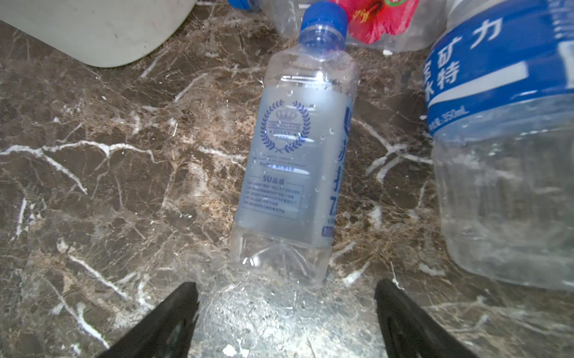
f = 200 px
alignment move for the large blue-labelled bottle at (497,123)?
98 millimetres to the right, 67 millimetres up
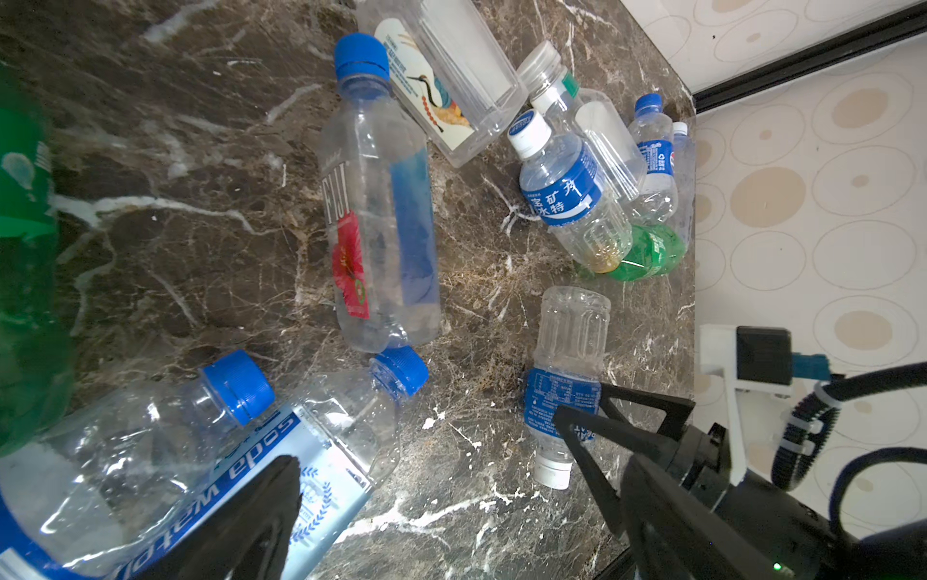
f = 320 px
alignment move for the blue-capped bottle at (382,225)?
38 millimetres to the left, 41 millimetres up
